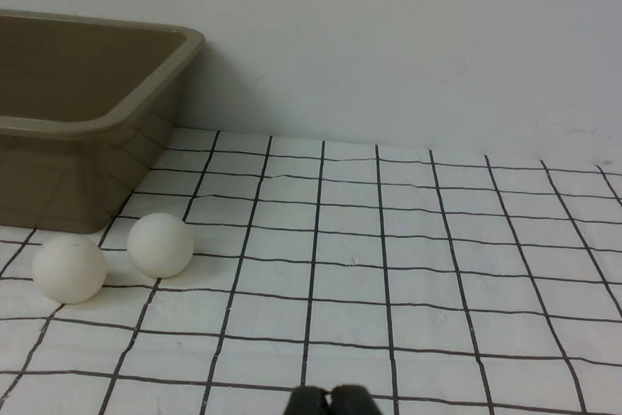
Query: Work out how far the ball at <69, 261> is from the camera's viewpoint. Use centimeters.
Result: 36.2cm or so.
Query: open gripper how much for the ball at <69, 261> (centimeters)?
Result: I'd estimate 3.9cm.
